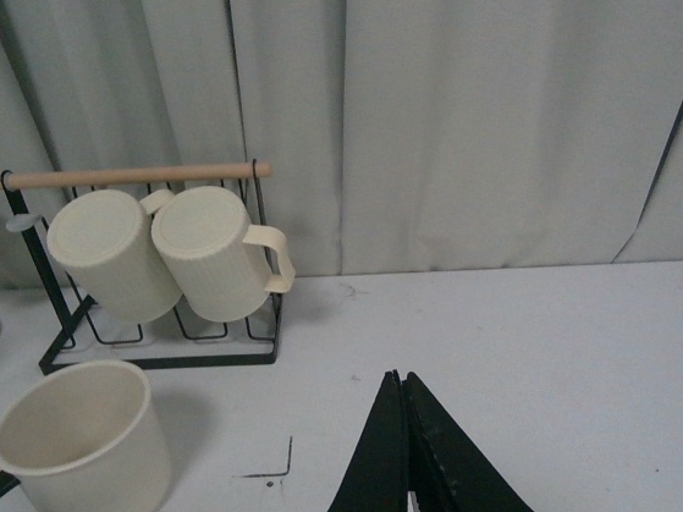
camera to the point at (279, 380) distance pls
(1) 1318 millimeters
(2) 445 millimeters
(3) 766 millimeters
(2) 445 millimeters
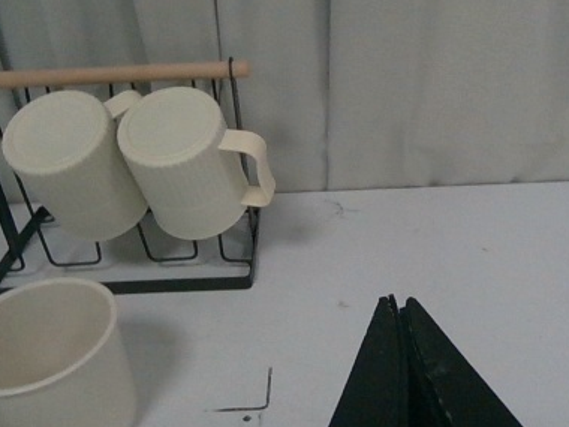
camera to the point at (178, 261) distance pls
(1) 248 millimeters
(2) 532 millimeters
(2) 532 millimeters
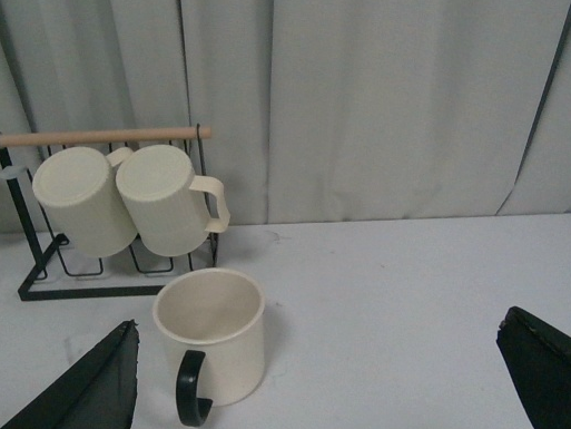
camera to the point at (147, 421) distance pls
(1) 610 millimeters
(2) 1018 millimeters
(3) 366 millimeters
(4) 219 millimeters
(3) 366 millimeters
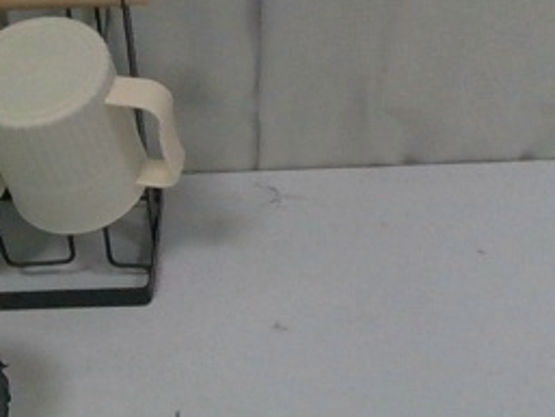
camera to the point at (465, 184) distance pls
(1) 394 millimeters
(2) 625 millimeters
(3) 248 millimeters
(2) 625 millimeters
